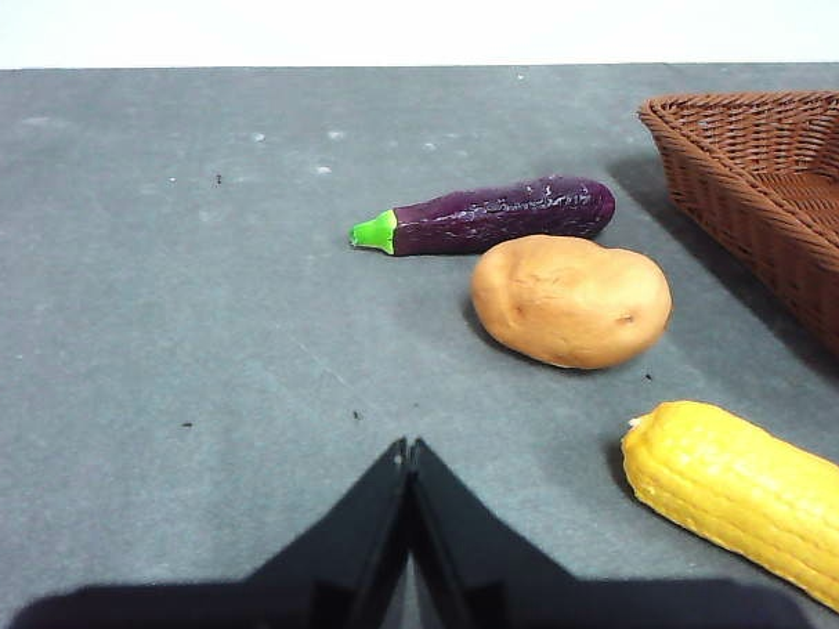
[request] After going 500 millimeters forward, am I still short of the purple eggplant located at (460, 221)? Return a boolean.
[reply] false
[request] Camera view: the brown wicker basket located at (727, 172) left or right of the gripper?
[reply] right
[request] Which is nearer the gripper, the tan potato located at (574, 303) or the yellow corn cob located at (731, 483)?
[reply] yellow corn cob
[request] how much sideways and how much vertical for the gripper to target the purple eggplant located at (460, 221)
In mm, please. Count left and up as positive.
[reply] (-32, +1)
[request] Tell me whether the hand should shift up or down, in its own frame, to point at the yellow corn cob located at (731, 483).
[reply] down
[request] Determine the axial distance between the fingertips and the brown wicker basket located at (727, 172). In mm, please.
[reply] 257
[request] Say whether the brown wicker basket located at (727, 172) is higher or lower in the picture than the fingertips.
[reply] higher
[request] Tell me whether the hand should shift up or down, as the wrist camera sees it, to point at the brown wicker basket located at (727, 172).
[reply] up
